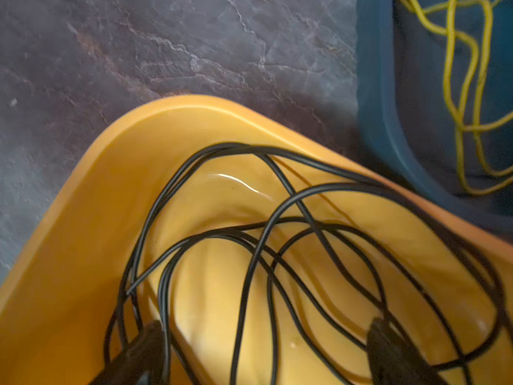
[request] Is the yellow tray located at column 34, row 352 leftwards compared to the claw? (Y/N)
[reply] Y
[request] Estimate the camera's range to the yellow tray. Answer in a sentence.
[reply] It's 11.3 centimeters away.
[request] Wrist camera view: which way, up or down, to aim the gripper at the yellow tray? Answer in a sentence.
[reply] Camera frame says down.
